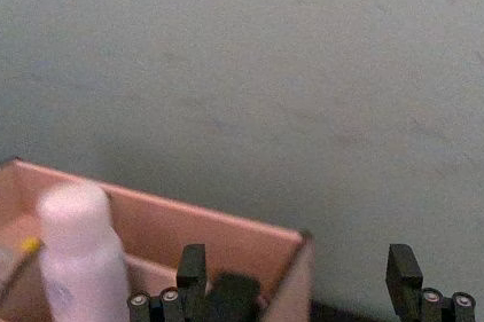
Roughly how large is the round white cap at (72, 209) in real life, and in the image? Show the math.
Physical span ≈ 3.5 cm
Edges: (69, 184), (78, 247)
Apparent span = √((78 − 69)² + (247 − 184)²) = 64 px
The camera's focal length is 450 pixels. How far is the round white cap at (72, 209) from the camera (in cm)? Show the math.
Depth = focal length × physical span ÷ apparent span = 450 × 3.5 ÷ 64 = 24.6 cm
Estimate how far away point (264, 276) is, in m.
0.323
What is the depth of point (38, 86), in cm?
47.9
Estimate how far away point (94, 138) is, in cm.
47.5
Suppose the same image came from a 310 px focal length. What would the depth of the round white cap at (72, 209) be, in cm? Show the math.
Depth = focal length × physical span ÷ apparent span = 310 × 3.5 ÷ 64 = 17.0 cm
